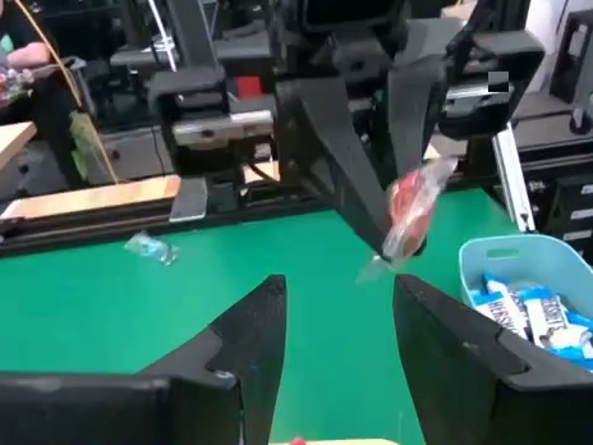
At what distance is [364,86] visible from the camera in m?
0.199

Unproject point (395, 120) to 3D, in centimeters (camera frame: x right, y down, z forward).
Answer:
(4.3, -4.4, 17.9)

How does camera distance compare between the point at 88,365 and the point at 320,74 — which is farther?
the point at 88,365

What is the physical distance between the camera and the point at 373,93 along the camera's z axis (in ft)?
0.666

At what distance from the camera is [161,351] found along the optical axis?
1.355 feet

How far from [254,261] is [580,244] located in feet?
1.733

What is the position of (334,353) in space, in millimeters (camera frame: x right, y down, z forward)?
(35, 124, 392)

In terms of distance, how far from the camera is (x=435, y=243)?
51.0 cm

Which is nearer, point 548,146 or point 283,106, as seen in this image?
point 283,106

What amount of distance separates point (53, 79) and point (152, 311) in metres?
2.090

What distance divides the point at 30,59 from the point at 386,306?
228.4 centimetres

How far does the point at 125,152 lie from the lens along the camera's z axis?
9.254 ft

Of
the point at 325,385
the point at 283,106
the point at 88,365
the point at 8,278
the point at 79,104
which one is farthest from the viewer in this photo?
the point at 79,104

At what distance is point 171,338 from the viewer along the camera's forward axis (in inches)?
16.77

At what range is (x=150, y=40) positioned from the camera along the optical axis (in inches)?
37.34

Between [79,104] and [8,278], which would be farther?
[79,104]

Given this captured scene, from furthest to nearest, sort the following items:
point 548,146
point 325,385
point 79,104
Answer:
point 79,104
point 548,146
point 325,385

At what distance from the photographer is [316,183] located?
0.201 m

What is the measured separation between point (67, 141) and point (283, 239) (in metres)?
2.084

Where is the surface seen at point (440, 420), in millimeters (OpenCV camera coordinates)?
(27, 37, 77)

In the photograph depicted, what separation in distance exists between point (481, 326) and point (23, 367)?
1.565 ft

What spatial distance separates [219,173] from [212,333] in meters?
0.157

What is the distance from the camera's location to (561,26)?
9.445ft
